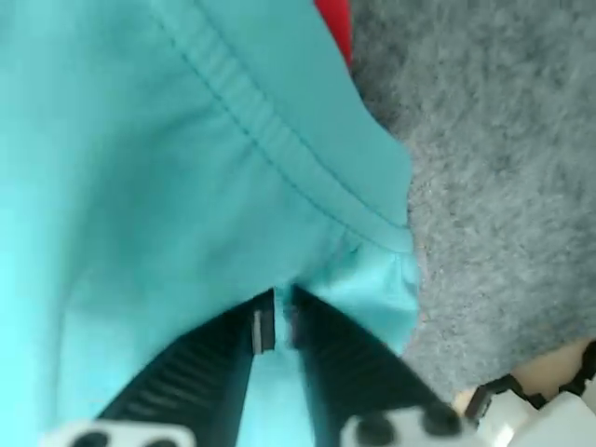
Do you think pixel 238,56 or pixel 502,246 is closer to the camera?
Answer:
pixel 238,56
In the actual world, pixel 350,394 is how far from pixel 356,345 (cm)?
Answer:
1.6
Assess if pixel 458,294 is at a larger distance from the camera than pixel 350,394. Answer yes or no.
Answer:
Yes.
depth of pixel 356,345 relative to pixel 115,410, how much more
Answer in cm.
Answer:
2.0
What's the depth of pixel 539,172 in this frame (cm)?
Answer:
15.3
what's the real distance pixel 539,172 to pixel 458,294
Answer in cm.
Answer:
5.6
